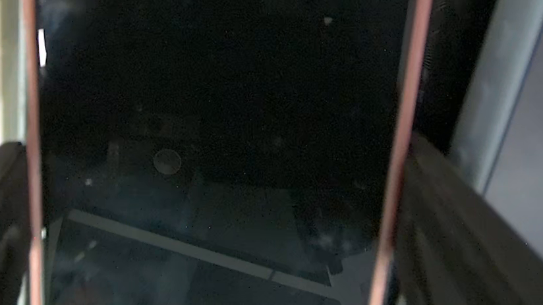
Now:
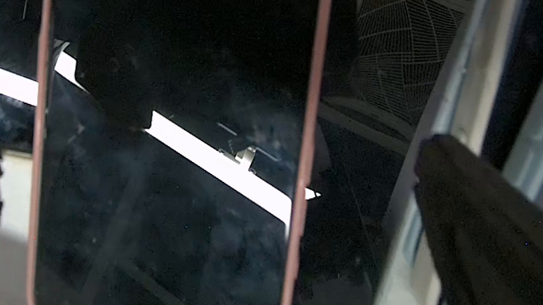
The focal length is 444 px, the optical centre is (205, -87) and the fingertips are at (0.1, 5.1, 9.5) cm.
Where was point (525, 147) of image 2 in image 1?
[461, 147]
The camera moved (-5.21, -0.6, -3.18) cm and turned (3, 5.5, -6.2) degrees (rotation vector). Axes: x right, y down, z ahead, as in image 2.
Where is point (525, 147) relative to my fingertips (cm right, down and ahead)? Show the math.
Same point in image 1: (461, 147)
Lens distortion: small
With the camera's turn undone = (461, 147) rotated by (-3, -5.5, 6.2) degrees = (387, 190)
Parallax in x = 387 - 525 = -138 px
Pixels from centre = 387 - 205 = 182 px
Depth = (focal length * move right - pixels from centre * move ahead) / parallax = (444 * (-5.21) - 182 * (-3.18)) / (-138) = (-2313.24 - (-578.76)) / (-138) = -1734.48 / (-138) = 12.6 cm
Right of the camera ~ 9.1 cm
Down from the camera ~ 6.2 cm
Offset = (right, down, depth) - fingertips = (9.1, 6.2, 12.6) - (0.1, 5.1, 9.5) = (9.0, 1.1, 3.1) cm
Is that point where the fingertips would close? no
